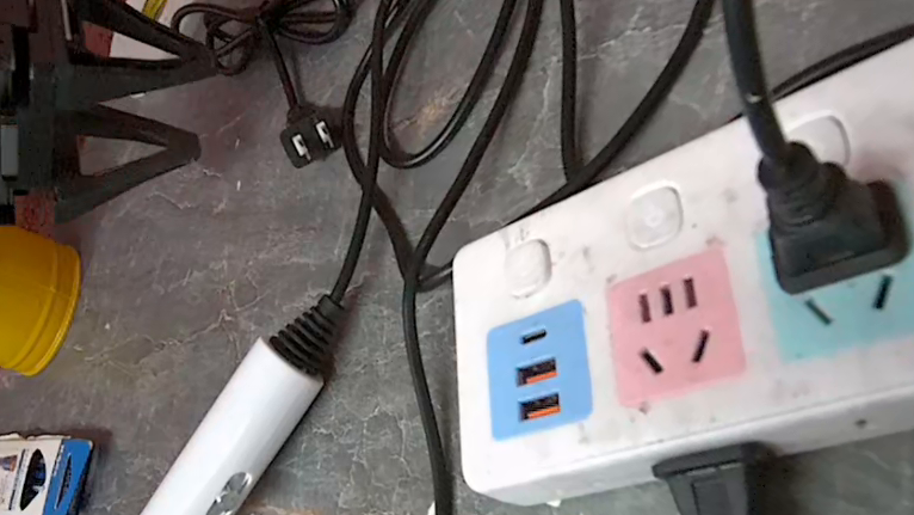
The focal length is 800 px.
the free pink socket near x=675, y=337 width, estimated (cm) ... 3.3
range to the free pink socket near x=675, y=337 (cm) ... 20.7
